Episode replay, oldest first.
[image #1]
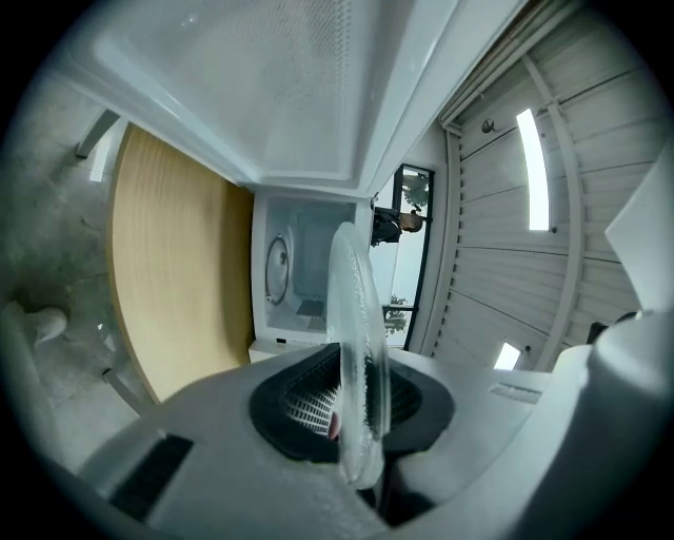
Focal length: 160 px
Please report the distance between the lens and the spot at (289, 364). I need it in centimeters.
It's about 7.6 centimeters away.
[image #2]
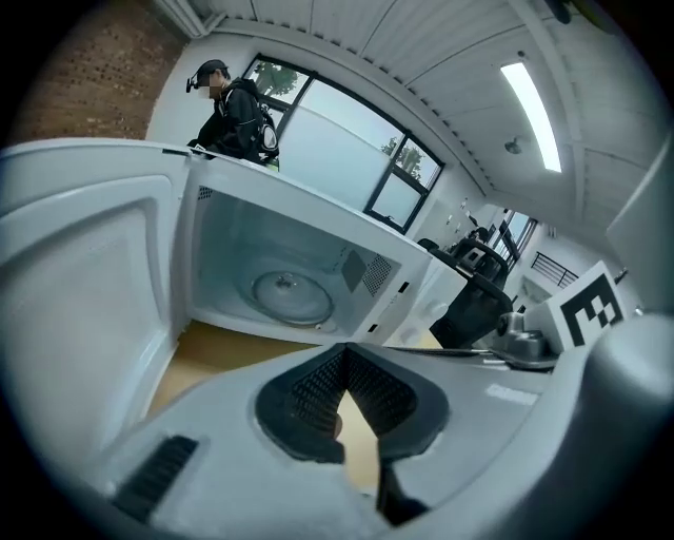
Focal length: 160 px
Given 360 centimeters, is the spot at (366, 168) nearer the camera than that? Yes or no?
Yes
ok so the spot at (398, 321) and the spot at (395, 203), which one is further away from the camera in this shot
The farther one is the spot at (395, 203).
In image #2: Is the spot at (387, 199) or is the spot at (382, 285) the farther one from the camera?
The spot at (387, 199) is more distant.
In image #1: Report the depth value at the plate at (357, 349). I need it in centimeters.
Somewhere near 9.2 centimeters.
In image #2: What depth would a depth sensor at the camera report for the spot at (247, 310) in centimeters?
It's about 24.1 centimeters away.
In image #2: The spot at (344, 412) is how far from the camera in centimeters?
19.7 centimeters from the camera.
